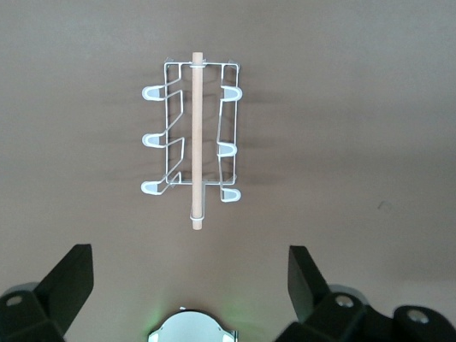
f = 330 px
- approach-axis distance from fingertips to the light wooden dowel: 27.4 cm.
- TCP vertical move in camera frame for the light wooden dowel: Up.
